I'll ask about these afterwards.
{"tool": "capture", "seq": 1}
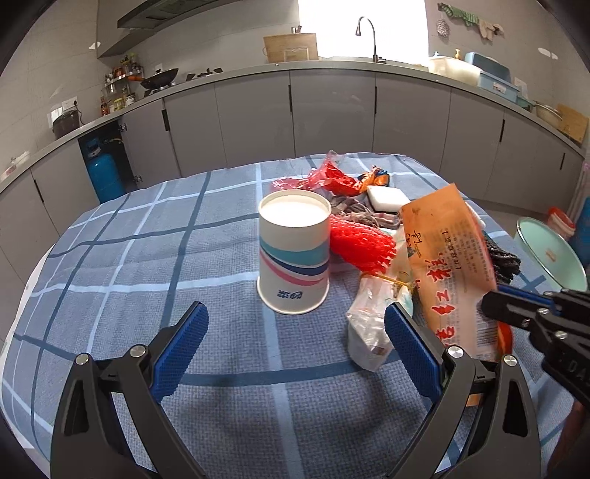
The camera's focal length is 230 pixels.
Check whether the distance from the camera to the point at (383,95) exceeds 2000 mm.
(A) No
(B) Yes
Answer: (A) No
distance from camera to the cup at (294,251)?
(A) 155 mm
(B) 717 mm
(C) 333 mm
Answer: (A) 155 mm
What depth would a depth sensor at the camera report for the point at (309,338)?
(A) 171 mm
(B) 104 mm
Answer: (A) 171 mm
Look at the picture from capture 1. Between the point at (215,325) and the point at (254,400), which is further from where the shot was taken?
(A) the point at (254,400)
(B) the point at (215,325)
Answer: (B) the point at (215,325)
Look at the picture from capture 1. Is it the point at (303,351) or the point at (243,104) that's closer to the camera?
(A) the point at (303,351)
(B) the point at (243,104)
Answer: (A) the point at (303,351)
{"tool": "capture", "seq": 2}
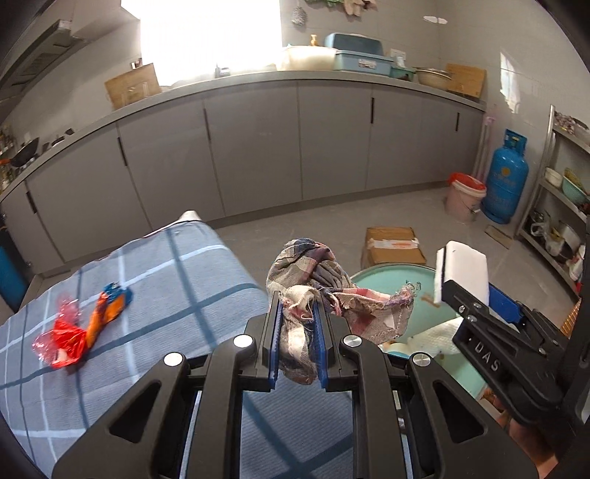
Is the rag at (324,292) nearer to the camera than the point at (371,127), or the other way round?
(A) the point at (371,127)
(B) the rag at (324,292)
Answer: (B) the rag at (324,292)
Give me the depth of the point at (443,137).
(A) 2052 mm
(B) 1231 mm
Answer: (B) 1231 mm
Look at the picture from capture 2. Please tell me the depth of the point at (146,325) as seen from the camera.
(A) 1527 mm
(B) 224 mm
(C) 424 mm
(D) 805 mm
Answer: (B) 224 mm
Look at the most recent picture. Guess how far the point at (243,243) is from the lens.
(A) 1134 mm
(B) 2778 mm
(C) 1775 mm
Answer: (A) 1134 mm
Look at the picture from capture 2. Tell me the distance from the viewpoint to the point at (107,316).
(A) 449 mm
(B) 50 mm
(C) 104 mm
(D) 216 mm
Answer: (D) 216 mm
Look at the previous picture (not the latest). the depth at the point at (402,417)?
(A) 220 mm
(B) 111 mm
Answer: (B) 111 mm
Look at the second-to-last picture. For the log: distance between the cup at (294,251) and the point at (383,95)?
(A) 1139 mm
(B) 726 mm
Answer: (A) 1139 mm
